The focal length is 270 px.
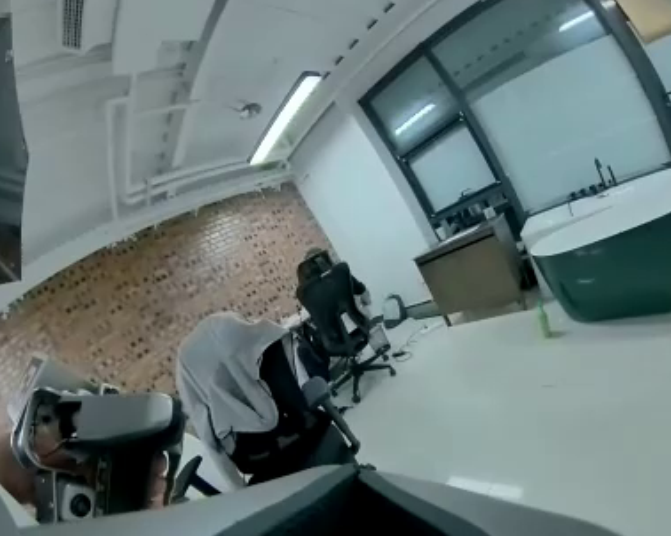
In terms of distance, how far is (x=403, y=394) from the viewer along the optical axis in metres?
1.692

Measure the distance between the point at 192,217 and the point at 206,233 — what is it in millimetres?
239

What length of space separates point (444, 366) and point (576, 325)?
3.084 ft

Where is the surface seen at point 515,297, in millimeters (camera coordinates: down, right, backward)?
(170, 1401, -1835)

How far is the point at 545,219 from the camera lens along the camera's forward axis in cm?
212.4

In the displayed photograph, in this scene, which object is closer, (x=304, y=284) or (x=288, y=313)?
(x=304, y=284)

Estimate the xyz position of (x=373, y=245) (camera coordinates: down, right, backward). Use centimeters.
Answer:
(-28.5, 47.2, -340.5)

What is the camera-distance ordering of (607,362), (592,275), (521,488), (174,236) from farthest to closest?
(174,236)
(592,275)
(607,362)
(521,488)

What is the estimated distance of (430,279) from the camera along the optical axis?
2315mm

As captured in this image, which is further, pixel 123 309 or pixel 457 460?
pixel 123 309

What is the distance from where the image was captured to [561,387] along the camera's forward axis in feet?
3.059

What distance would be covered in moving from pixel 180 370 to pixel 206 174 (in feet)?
7.721

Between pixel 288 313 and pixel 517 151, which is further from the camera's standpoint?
pixel 288 313

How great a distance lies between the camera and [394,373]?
204.8 cm

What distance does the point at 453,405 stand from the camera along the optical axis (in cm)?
129.1

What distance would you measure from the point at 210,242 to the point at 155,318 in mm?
996

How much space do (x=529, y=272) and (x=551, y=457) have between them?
6.600ft

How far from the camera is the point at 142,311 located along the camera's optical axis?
2252mm

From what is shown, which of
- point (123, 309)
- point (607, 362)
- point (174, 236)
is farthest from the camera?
point (174, 236)

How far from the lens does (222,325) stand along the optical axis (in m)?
1.034

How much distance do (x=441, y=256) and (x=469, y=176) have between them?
1.094 meters

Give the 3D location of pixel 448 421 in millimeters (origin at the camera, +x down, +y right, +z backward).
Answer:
(803, 605, -1194)

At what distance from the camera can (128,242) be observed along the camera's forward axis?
2.402 m
